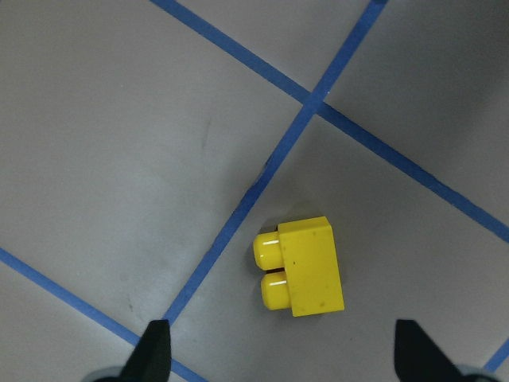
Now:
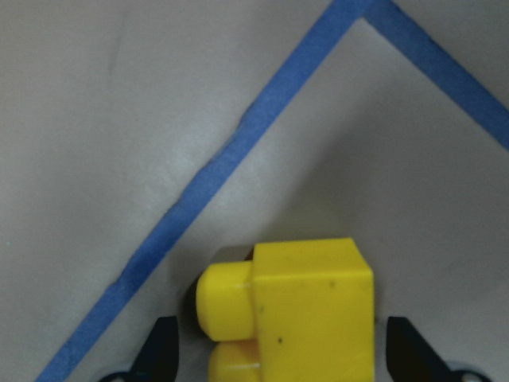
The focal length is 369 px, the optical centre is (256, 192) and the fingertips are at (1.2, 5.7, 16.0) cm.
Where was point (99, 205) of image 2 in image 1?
[199, 212]
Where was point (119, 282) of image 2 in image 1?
[210, 251]
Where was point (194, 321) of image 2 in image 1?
[252, 264]
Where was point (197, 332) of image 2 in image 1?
[252, 274]
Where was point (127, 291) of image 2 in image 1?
[215, 256]
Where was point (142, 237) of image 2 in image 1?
[221, 227]
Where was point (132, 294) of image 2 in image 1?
[217, 257]
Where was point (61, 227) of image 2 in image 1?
[181, 225]
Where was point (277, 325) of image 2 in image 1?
[292, 255]
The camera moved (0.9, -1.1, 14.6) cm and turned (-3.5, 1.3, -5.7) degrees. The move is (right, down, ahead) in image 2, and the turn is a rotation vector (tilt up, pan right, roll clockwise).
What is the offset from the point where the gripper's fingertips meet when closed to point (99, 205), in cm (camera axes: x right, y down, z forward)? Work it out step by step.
In image 1: (199, 212)
Lens distortion: small
With the camera's turn undone = (199, 212) rotated by (3.5, -1.3, 5.7) degrees = (190, 183)
Shift in x = 190 - 99 = 91 px
Pixels from centre = 190 - 256 = -66 px
Depth = (focal length * move right - pixels from centre * move ahead) / shift = (369 * 0.9 - (-66) * 14.6) / 91 = (332.1 - (-963.6)) / 91 = 1295.7 / 91 = 14.2 cm
Right of the camera = (x - centre x) * depth / focal length = (99 - 256) * 14.2 / 369 = -6.0 cm
Down from the camera = (y - centre y) * depth / focal length = (205 - 192) * 14.2 / 369 = 0.5 cm
Offset = (right, down, depth) - fingertips = (-6.0, 0.5, 14.2) - (1.2, 5.7, 16.0) = (-7.2, -5.2, -1.8) cm
If I closed now, would that point be between the fingertips? no
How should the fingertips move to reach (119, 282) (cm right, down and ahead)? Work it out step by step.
In image 1: (210, 251)
Lens distortion: small
With the camera's turn undone = (210, 251) rotated by (3.5, -1.3, 5.7) degrees = (197, 223)
Shift in x = 197 - 119 = 78 px
Pixels from centre = 197 - 256 = -59 px
Depth = (focal length * move right - pixels from centre * move ahead) / shift = (369 * 0.9 - (-59) * 14.6) / 78 = (332.1 - (-861.4)) / 78 = 1193.5 / 78 = 15.3 cm
Right of the camera = (x - centre x) * depth / focal length = (119 - 256) * 15.3 / 369 = -5.7 cm
Down from the camera = (y - centre y) * depth / focal length = (282 - 192) * 15.3 / 369 = 3.7 cm
Offset = (right, down, depth) - fingertips = (-5.7, 3.7, 15.3) - (1.2, 5.7, 16.0) = (-6.9, -2.0, -0.7) cm
If I closed now, would that point be between the fingertips? no
